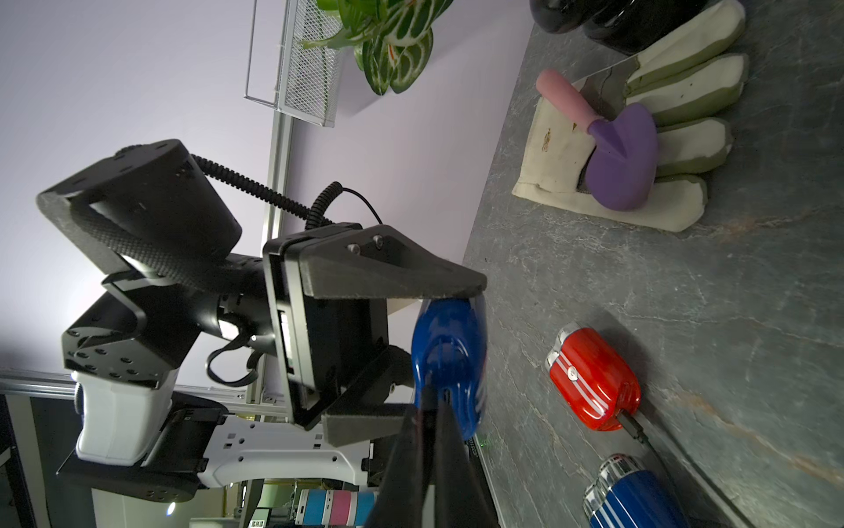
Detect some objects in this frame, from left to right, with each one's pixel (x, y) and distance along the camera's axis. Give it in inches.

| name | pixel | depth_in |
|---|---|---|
| white wire basket | [307, 81] | 17.0 |
| green potted plant | [392, 41] | 7.9 |
| purple toy shovel | [620, 174] | 9.5 |
| white gardening glove | [683, 79] | 8.3 |

